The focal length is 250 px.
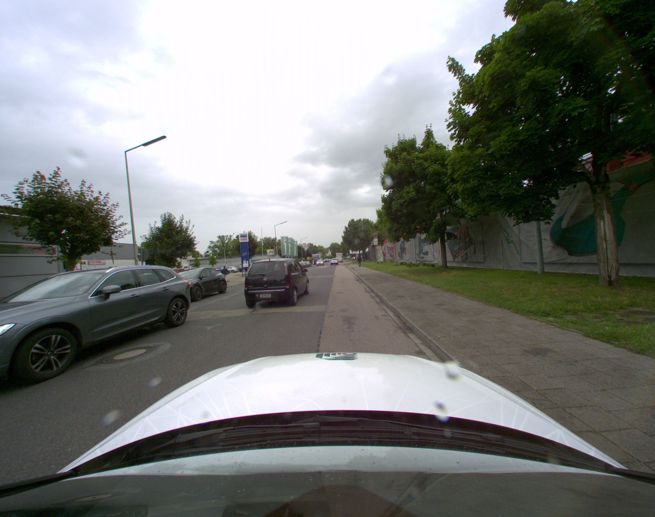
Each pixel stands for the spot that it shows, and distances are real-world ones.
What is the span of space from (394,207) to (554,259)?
26.2 ft

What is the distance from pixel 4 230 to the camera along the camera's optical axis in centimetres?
1296

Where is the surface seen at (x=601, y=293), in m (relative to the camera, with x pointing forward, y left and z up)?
(5.59, -6.25, -0.80)

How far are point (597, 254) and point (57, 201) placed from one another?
804 inches

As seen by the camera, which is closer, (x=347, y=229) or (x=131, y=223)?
(x=131, y=223)

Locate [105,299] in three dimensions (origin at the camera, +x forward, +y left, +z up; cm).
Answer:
(479, 411, -75)

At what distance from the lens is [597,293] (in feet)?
18.8

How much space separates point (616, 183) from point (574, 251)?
2602 mm

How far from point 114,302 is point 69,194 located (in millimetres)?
11301

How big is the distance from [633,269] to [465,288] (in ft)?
15.7

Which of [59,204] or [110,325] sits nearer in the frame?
[110,325]

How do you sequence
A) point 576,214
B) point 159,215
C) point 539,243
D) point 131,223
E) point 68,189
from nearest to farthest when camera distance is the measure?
1. point 576,214
2. point 539,243
3. point 68,189
4. point 131,223
5. point 159,215

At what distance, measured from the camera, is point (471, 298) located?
6.91 m

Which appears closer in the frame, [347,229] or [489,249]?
[489,249]

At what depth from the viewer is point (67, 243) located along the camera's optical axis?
1244 cm

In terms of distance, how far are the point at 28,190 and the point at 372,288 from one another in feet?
52.8

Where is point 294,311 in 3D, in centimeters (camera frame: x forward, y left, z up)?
(775, 98, -160)

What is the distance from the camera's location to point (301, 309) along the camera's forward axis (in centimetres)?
768

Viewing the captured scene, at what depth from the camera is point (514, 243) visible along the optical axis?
496 inches

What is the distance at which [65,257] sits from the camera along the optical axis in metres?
13.2

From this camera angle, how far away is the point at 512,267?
12.9 metres

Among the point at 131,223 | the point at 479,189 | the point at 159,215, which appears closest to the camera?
the point at 479,189

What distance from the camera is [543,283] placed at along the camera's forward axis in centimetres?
752
